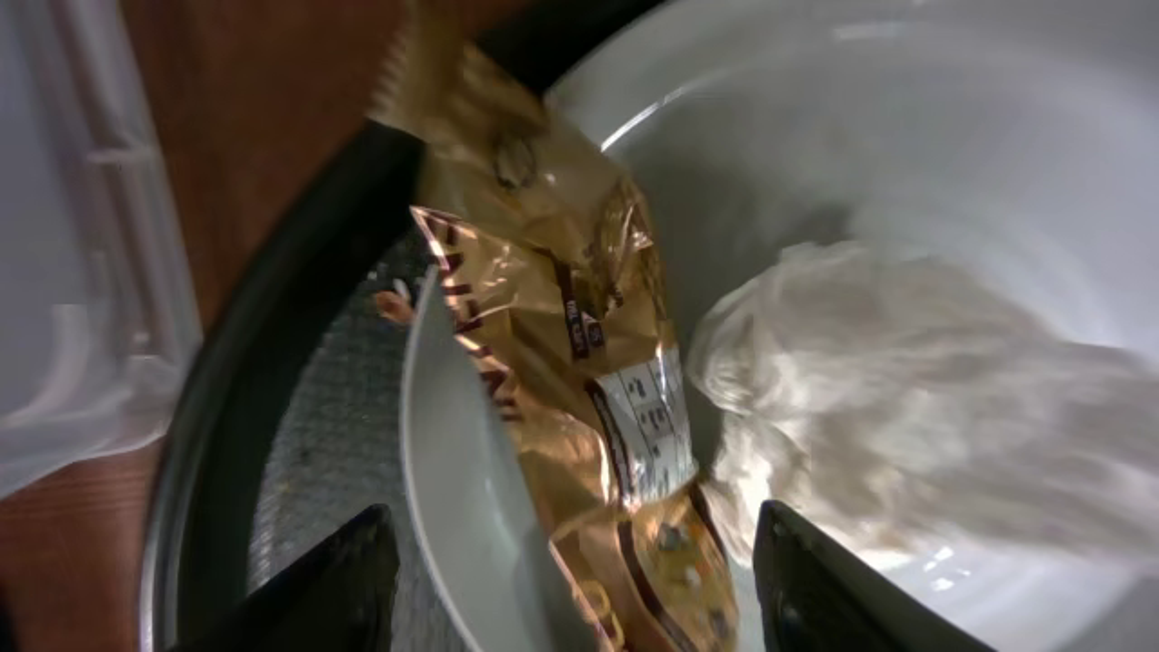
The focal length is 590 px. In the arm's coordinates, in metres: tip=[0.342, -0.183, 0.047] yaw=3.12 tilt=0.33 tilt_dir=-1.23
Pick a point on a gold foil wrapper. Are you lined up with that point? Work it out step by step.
Gold foil wrapper: pixel (529, 209)
Spot straight below the gripper: (588, 485)
Error right in the picture ≈ -0.008 m
Error up in the picture ≈ 0.053 m
Picture right, in the arm's axes = (cos(yaw), sin(yaw)) = (cos(3.12), sin(3.12)) = (-1.000, 0.022)
Picture up, in the arm's axes = (-sin(yaw), cos(yaw)) = (-0.022, -1.000)
Move = error right × picture right + error up × picture up = -0.008 × (-1.000, 0.022) + 0.053 × (-0.022, -1.000) = (0.007, -0.053) m
Goal = tip + move = (0.342, -0.183) + (0.007, -0.053) = (0.349, -0.236) m
Length of the move = √(0.007² + (-0.053)²) = 0.053 m
Lined up (within 0.02 m)? 0.053 ≥ 0.02, so no
